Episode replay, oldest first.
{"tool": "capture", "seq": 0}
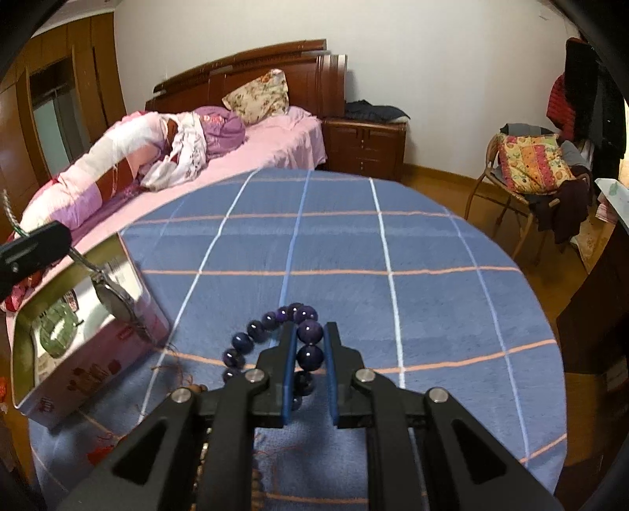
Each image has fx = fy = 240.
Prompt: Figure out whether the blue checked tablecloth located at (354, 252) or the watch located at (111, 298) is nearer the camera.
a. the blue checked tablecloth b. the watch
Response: b.

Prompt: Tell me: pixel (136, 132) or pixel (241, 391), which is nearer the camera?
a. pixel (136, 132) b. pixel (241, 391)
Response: b.

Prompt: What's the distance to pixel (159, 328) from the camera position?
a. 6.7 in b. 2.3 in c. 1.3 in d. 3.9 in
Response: a.

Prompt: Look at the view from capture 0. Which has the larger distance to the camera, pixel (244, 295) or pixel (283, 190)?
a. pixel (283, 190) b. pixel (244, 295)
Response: a.

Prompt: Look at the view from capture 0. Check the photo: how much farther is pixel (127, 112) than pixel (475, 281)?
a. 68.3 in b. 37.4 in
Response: a.

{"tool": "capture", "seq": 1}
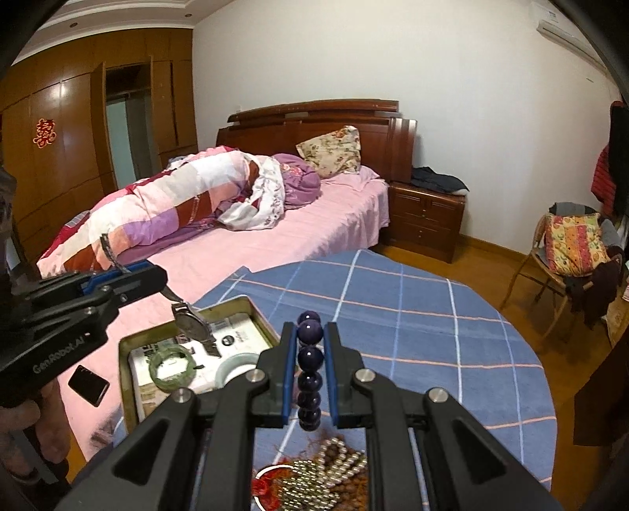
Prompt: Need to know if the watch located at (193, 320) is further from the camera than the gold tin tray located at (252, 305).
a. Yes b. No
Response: b.

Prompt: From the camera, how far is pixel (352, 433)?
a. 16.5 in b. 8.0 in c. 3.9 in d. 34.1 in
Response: b.

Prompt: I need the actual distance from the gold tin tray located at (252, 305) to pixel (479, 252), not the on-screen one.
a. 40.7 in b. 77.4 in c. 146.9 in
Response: b.

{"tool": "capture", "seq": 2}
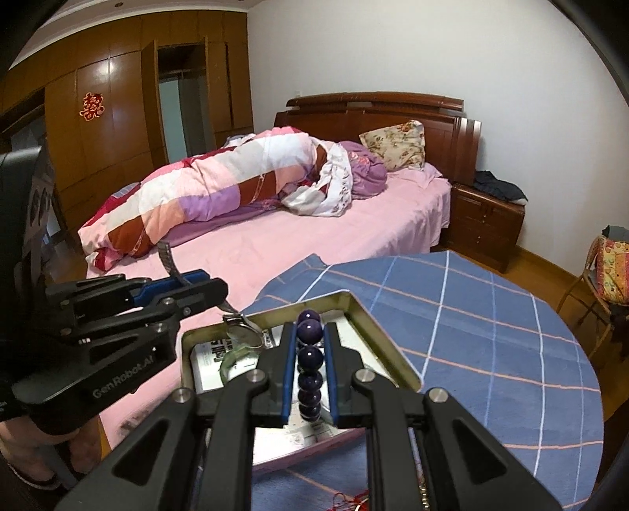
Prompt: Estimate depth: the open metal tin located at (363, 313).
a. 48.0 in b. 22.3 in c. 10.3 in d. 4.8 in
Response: c.

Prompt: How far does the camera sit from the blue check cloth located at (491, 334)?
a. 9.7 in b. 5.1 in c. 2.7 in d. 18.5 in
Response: a.

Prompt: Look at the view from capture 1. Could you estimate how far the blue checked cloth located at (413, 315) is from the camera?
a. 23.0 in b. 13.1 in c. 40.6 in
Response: b.

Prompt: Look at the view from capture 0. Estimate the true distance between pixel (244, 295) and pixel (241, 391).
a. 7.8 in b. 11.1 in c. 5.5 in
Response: c.

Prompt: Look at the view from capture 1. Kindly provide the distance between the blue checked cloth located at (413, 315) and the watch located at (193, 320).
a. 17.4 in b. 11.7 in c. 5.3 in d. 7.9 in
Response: b.

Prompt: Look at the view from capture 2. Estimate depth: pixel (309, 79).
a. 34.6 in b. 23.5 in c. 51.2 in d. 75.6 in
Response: d.

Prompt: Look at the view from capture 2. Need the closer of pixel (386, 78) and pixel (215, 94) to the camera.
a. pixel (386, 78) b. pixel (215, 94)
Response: a.

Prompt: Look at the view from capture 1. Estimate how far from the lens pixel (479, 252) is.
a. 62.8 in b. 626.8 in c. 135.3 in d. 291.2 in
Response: a.

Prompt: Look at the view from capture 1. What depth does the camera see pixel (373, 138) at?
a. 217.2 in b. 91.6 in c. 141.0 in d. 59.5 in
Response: d.

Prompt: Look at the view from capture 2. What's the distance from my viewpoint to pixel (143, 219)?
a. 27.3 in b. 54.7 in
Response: a.

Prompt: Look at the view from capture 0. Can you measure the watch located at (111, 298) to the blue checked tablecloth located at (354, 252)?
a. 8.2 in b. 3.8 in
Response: a.

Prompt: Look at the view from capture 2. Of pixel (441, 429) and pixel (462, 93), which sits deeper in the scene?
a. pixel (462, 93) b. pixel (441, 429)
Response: a.

